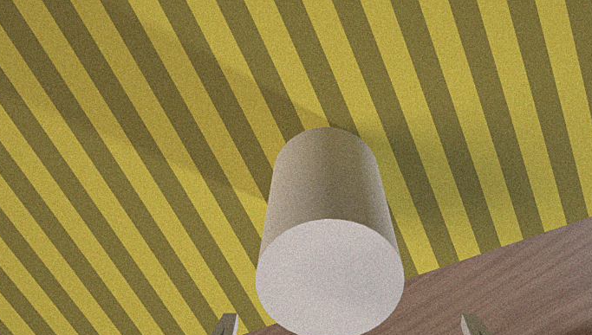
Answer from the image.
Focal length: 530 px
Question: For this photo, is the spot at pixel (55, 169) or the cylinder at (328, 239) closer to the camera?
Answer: the cylinder at (328, 239)

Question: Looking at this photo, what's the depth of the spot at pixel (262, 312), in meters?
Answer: 0.292 meters

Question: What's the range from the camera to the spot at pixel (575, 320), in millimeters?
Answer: 289 millimeters

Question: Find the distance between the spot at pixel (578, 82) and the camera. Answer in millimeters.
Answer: 232 millimeters

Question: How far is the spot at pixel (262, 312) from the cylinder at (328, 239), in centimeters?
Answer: 13.5 centimeters

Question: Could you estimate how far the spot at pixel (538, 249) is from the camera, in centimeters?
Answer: 27.0 centimeters

